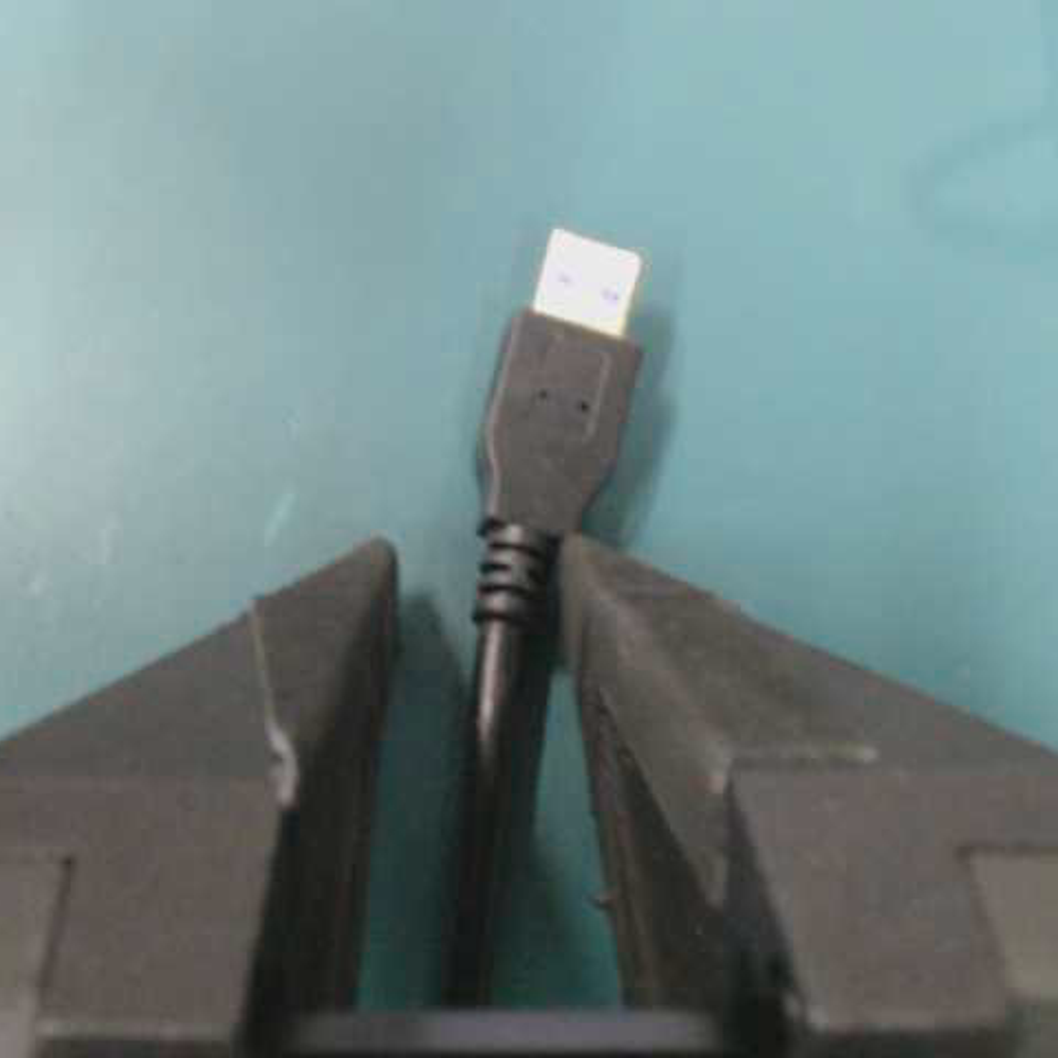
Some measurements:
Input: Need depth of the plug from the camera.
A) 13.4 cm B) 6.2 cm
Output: A) 13.4 cm
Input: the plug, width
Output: 1.2 cm
